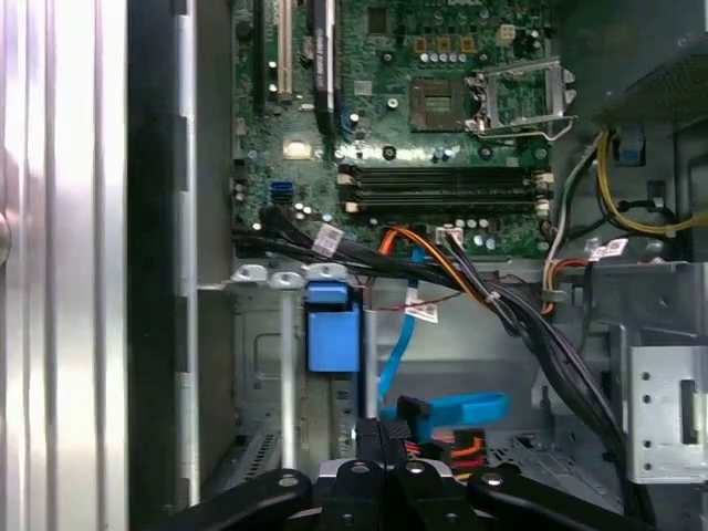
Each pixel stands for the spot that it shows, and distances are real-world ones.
- Euclidean distance the spot at pixel <340, 178> to the spot at pixel <229, 136>: 0.092 m
- camera depth of the spot at pixel <564, 91>: 0.318 m
- the spot at pixel <340, 178> distance to camera: 0.322 m
- farther from lens, the spot at pixel <218, 507> or the spot at pixel <604, 297>: the spot at pixel <604, 297>
- camera-to-spot at pixel <393, 215> distance: 0.336 m
- straight-line distance the spot at pixel <393, 215> to the spot at pixel <556, 201>: 0.134 m
- estimated depth of the spot at pixel <556, 201>: 0.350 m
